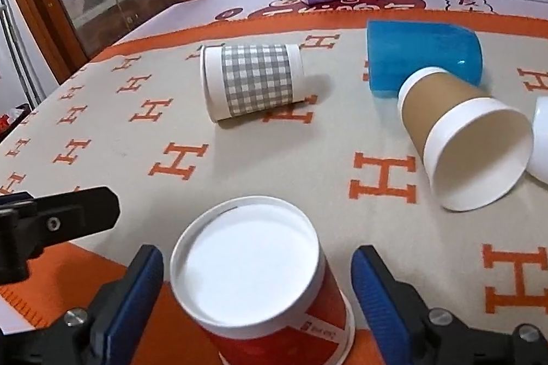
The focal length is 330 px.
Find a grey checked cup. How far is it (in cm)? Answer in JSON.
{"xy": [253, 81], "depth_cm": 27.1}
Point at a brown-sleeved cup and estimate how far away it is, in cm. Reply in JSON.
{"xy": [463, 141], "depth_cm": 16.0}
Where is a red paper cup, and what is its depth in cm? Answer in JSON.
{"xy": [277, 310], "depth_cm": 9.1}
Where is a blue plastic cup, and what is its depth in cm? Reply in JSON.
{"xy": [425, 56], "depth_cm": 24.0}
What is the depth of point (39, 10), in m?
1.039
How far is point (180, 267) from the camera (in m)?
0.113
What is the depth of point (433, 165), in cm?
15.6
